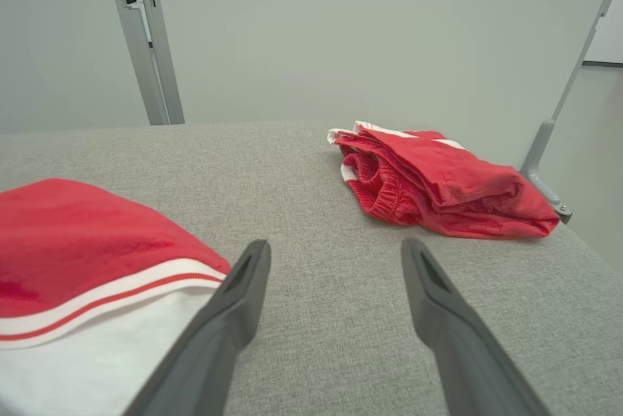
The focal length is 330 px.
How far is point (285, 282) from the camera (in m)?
0.215
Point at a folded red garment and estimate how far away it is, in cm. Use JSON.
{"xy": [444, 183], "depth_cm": 22.5}
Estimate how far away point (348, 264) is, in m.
0.232
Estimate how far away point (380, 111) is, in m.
0.780
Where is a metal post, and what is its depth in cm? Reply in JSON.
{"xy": [147, 51], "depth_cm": 59.8}
